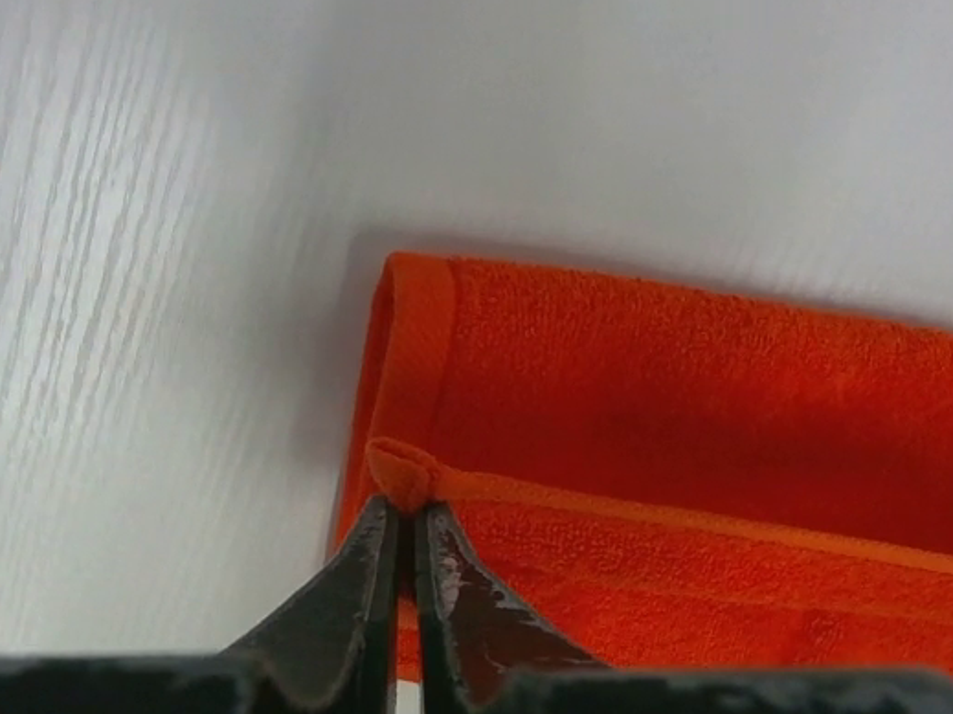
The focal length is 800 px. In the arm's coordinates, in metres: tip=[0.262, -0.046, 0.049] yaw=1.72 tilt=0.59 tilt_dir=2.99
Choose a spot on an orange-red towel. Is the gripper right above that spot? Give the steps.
Orange-red towel: at (764, 483)
Where the gripper would land: (393, 480)
Gap right in the image ~ 0.098 m
Gap up in the image ~ -0.016 m
Image right, in the arm's axes = (cos(yaw), sin(yaw)) = (cos(1.72), sin(1.72)) = (-0.149, 0.989)
Image up, in the arm's axes = (-sin(yaw), cos(yaw)) = (-0.989, -0.149)
Move = gap right * image right + gap up * image up = 0.098 * (-0.149, 0.989) + (-0.016) * (-0.989, -0.149) = (0.001, 0.099) m
Goal = tip + move = (0.262, -0.046) + (0.001, 0.099) = (0.263, 0.053) m
Length of the move = sqrt(0.001**2 + 0.099**2) = 0.099 m
Lined up (within 0.02 m)? 0.099 >= 0.02, so no
